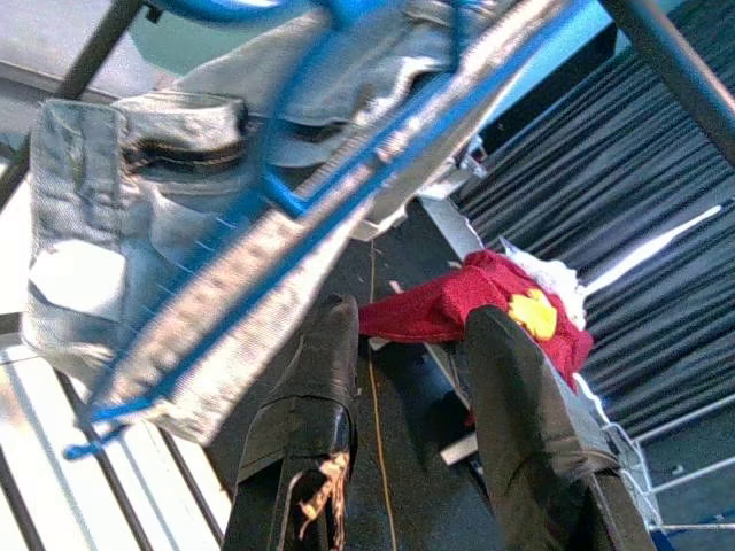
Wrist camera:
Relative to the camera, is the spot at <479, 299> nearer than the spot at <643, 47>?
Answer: No
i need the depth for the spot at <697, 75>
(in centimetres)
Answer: 23.8 centimeters
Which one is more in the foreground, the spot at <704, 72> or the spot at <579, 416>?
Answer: The spot at <579, 416>
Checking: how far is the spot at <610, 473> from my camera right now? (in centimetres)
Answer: 6.3 centimeters
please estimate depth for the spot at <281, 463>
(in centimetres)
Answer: 6.5 centimeters
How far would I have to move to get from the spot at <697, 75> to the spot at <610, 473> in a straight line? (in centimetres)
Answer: 25.7 centimeters
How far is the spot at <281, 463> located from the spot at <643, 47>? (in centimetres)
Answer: 28.6 centimeters
